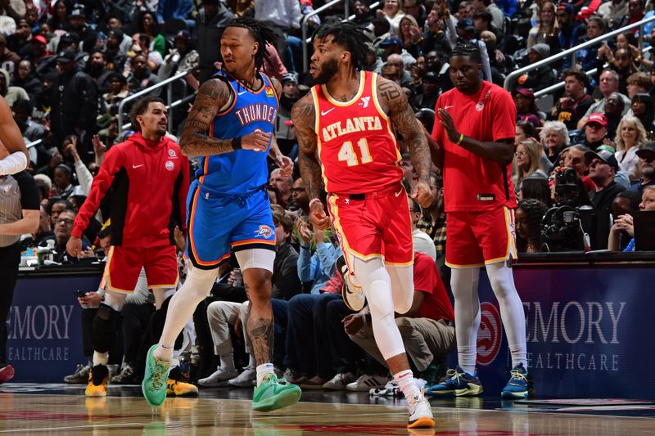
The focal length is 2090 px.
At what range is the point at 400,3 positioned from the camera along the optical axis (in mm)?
32526

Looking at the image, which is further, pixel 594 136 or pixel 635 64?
pixel 635 64

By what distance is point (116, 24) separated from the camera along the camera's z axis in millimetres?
40578

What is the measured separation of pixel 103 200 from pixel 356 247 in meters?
6.29

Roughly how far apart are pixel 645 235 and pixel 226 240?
10.7 feet

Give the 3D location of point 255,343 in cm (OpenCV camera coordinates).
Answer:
(-45, 79, 1314)

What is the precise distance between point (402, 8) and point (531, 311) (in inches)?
661

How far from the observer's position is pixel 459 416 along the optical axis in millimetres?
12288

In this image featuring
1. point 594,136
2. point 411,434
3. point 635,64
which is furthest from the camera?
point 635,64

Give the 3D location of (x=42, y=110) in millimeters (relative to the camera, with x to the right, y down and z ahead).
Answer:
(-5179, -1952, 38116)

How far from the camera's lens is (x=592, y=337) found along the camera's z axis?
15.3m

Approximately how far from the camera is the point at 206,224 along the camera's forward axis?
13584 millimetres

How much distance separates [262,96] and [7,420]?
2726mm

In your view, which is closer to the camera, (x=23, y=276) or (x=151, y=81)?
(x=23, y=276)

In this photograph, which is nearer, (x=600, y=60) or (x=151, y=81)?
(x=600, y=60)

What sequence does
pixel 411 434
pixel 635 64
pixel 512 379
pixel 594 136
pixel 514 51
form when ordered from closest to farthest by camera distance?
pixel 411 434 → pixel 512 379 → pixel 594 136 → pixel 635 64 → pixel 514 51

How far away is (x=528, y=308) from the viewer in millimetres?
16089

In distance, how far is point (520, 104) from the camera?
2450cm

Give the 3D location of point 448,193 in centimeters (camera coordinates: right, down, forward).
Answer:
(90, -18, 1557)

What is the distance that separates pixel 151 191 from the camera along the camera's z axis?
17.1m

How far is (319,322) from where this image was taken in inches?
685

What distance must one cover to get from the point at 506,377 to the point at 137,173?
3.45m

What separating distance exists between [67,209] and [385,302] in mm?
14031
